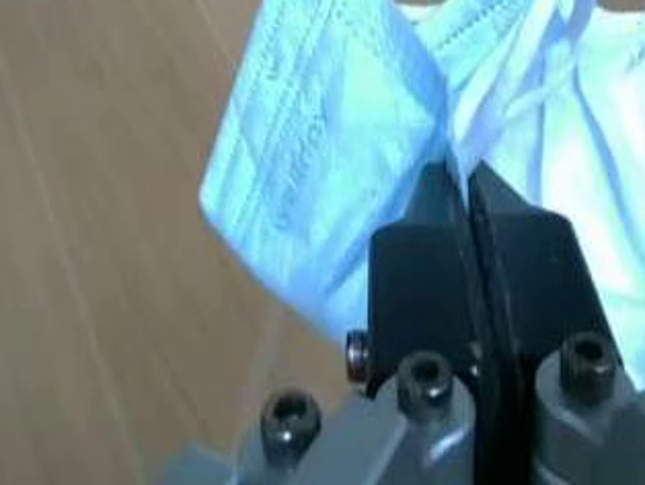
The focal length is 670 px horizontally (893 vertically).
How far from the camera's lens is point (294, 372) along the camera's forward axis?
0.376m

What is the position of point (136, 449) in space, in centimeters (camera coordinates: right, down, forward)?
(-9.7, 8.2, 36.8)

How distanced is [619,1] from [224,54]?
11.77 inches

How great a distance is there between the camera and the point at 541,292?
0.347 feet

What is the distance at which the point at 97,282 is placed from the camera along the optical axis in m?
0.419

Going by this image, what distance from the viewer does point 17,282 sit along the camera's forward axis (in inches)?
16.76

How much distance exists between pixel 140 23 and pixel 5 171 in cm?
12.9

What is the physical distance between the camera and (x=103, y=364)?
39.4 centimetres

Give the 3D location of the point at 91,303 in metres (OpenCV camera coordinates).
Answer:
(-0.136, 0.026, 0.412)

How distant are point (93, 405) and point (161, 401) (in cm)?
3.8

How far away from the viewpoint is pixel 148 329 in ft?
1.313

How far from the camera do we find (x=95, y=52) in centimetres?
51.2

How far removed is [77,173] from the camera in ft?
1.506

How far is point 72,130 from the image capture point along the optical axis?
1.568 feet

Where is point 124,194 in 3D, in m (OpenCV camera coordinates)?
(-0.127, -0.024, 0.447)
